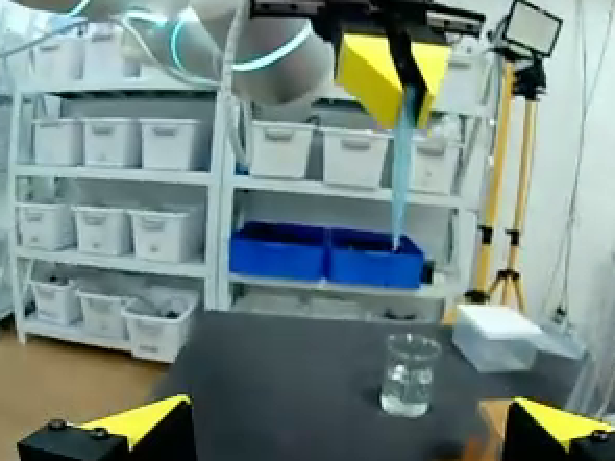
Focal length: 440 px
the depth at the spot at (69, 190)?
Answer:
2.418 meters
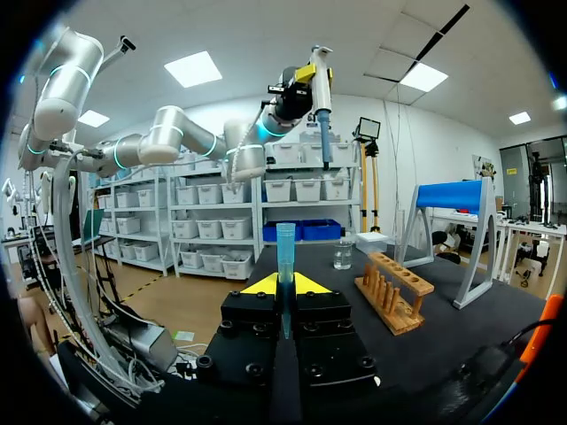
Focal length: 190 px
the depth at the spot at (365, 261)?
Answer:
0.619 meters
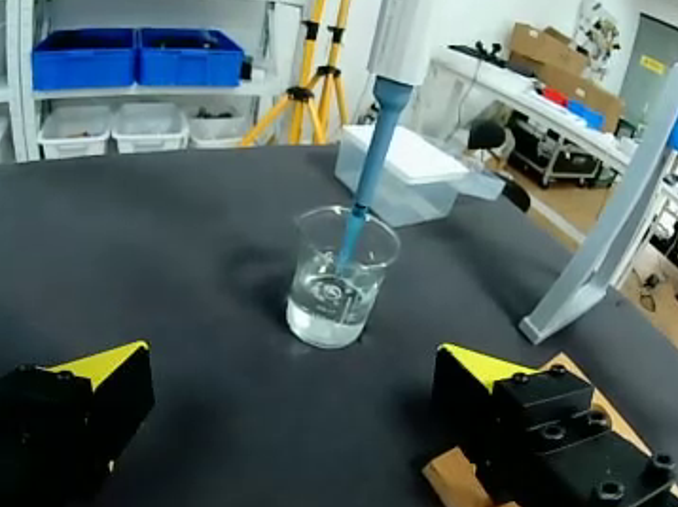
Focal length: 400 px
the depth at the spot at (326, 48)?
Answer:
2.111 meters
